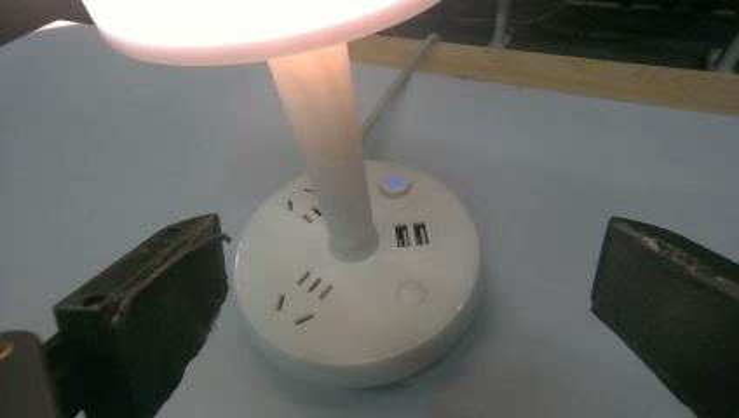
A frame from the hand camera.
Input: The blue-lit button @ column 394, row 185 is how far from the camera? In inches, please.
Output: Maybe 7.8 inches.
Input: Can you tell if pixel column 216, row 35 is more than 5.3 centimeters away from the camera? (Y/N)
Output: Y.
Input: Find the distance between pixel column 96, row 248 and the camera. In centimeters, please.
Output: About 23.0 centimeters.
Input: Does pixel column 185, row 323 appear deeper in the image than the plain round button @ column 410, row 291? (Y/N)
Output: N.
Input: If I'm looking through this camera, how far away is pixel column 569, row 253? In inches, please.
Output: That's 7.8 inches.
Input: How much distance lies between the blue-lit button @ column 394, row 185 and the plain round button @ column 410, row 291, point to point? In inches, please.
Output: About 2.4 inches.
